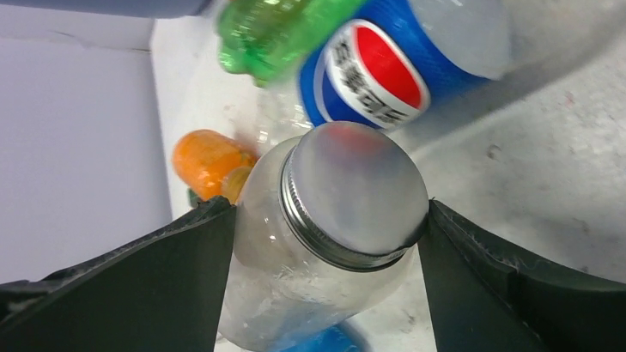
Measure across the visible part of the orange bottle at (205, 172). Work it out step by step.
Actual size ≈ 6.1 cm
Opposite edges: (195, 192), (224, 136)
Size in the image = √((224 - 195)² + (192 - 136)²) = 63 px
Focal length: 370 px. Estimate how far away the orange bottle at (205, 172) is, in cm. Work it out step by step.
Depth = focal length · actual size / size in the image = 370 · 6.1 / 63 = 35.8 cm
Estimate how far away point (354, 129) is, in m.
0.14
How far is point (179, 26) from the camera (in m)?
0.61
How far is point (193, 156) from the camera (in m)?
0.36
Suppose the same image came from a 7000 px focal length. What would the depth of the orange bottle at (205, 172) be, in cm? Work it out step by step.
Depth = focal length · actual size / size in the image = 7000 · 6.1 / 63 = 677.8 cm
